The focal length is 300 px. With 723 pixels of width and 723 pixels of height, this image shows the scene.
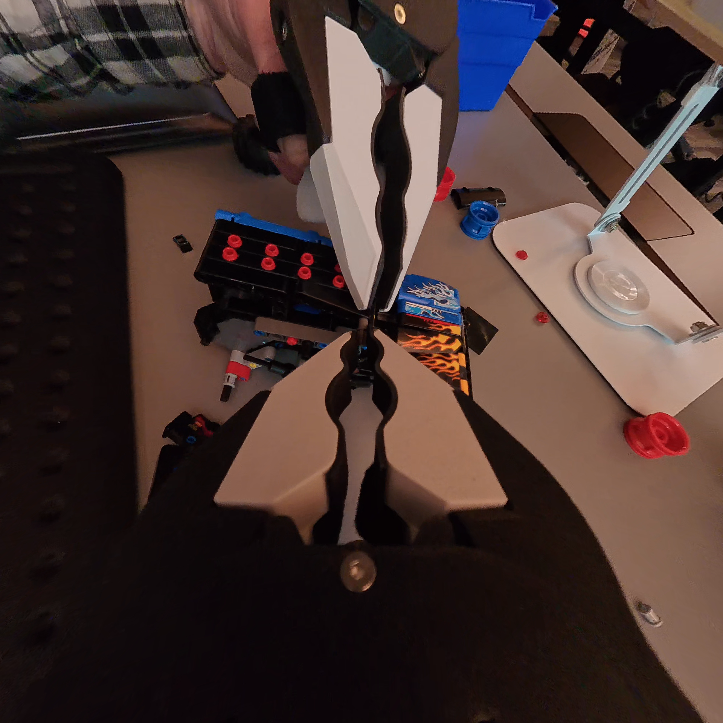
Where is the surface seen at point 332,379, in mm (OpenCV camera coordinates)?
(-10, 6, 99)

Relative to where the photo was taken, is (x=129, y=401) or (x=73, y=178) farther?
(x=73, y=178)

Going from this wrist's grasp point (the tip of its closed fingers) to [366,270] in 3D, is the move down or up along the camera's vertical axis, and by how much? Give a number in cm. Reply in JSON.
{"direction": "up", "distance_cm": 2.5}

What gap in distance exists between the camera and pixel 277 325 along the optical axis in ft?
0.489

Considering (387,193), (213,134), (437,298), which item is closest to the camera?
(387,193)

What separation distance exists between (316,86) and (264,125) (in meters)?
0.038

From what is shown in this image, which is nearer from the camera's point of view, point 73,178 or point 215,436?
point 215,436

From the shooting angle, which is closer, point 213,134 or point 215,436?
point 215,436

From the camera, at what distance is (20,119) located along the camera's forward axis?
0.244 m

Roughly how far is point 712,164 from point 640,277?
1.808m

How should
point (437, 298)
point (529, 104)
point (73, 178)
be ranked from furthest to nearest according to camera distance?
point (529, 104) > point (73, 178) > point (437, 298)

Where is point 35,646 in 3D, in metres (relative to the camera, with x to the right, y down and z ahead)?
(-0.127, 0.111, 0.118)

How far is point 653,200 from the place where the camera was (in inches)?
15.54

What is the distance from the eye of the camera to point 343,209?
0.399ft

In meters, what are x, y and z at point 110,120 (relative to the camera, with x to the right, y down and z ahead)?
(-0.214, -0.206, 0.259)

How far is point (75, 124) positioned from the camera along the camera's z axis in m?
0.251

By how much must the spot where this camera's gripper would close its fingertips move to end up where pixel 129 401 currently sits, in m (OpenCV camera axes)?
(-0.136, 0.038, 0.025)

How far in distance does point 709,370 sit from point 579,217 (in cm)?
19.6

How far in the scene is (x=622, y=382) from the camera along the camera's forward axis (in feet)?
0.822

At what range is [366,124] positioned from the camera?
12.0 cm

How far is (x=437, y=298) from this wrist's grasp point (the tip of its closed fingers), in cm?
5.4

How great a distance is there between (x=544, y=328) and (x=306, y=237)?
0.730 ft

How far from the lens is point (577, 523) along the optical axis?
0.060m

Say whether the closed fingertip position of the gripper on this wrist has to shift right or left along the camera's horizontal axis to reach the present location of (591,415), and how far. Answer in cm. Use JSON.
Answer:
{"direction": "right", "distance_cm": 17.8}

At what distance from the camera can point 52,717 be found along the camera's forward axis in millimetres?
38

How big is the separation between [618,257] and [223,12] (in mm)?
380

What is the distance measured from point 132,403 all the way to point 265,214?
0.599ft
